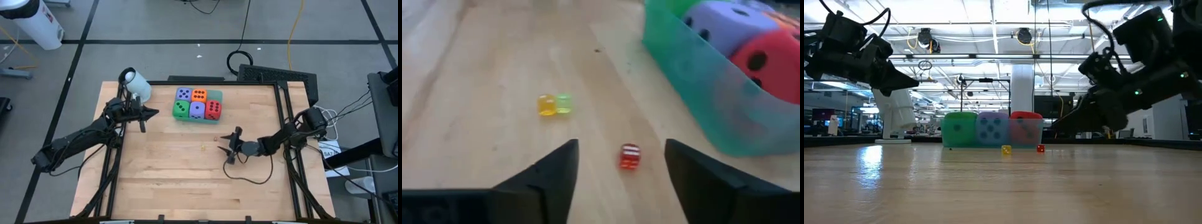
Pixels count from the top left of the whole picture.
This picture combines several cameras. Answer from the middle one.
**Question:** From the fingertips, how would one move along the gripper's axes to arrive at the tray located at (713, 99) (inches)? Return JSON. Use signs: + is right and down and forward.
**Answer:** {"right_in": 4, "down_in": 0, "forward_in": 3}

